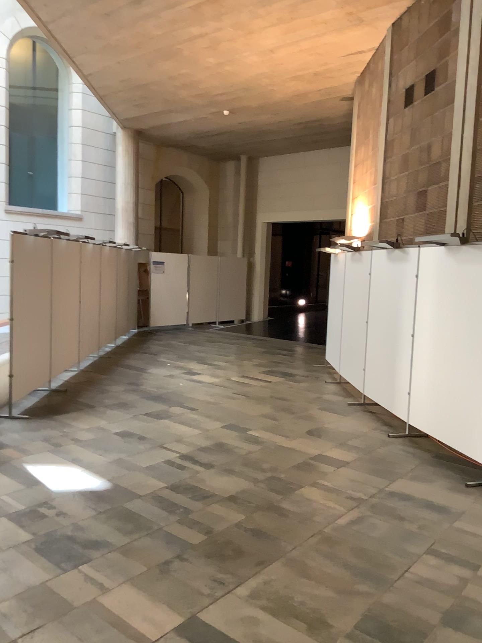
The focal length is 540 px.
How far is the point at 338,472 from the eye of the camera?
4422 mm

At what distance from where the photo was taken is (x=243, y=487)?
4047 mm

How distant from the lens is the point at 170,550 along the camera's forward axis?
3.14m

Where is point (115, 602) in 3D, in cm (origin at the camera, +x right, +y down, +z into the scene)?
(-61, 142, 265)

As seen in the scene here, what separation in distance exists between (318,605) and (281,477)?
5.18 ft

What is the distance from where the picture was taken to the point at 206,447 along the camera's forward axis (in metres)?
4.85

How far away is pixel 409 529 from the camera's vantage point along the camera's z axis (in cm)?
350

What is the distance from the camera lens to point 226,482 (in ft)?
13.5

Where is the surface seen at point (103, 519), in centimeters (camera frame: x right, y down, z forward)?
(-88, 132, 347)

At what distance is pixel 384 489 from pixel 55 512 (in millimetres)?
2388

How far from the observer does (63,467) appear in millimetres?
4277

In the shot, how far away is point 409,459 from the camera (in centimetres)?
478

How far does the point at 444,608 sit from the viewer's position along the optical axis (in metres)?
2.71

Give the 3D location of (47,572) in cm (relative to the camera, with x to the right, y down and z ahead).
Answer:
(-103, 138, 287)
